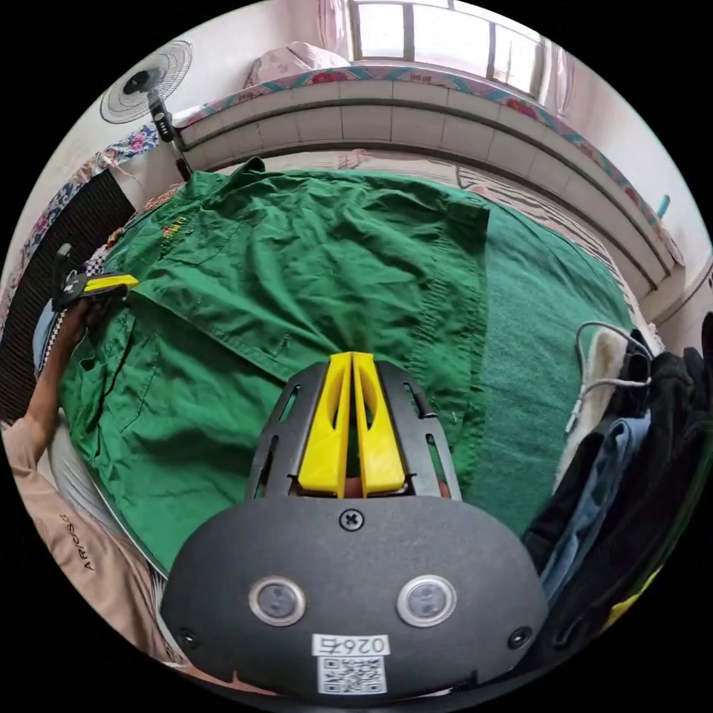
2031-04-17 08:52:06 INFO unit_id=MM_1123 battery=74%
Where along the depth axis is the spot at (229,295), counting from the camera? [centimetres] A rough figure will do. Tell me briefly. 25 cm.
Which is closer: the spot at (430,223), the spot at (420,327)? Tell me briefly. Looks like the spot at (420,327).
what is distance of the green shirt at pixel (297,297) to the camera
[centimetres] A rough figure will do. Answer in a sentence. That's 24 cm.
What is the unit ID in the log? MM_1123
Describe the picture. A fisheye view shows a black and yellow gripper over a green garment spread out in a room, with a person at the left holding a similar gripper.
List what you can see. There is a green garment, two black and yellow grippers, a fan, a window, a pile of dark clothes and part of a person.
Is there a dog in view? No, there is no dog in view.
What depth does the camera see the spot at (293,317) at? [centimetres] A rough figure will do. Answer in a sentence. It's roughly 23 cm from the lens.
